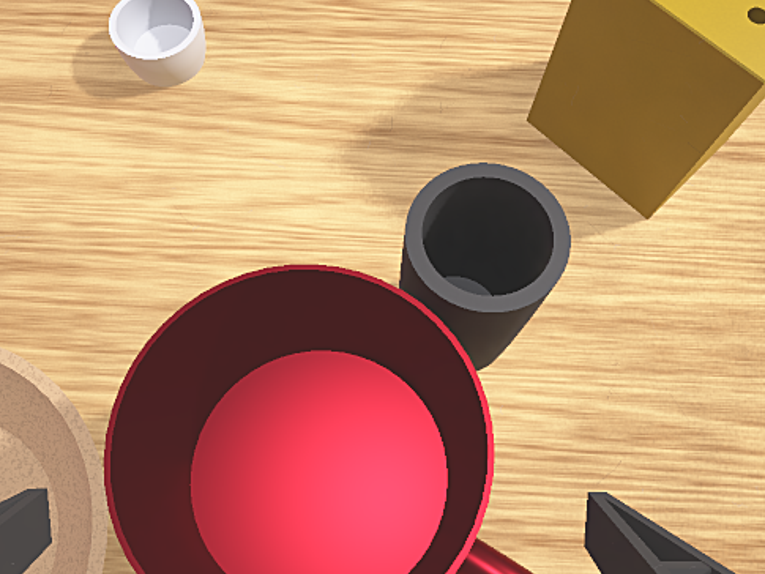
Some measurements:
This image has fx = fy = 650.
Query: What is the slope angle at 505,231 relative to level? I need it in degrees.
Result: around 89°
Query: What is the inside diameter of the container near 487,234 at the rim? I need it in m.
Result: around 0.034 metres
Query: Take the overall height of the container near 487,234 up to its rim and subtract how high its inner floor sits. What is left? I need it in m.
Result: around 0.063 metres
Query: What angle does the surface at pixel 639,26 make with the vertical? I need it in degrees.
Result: around 0°
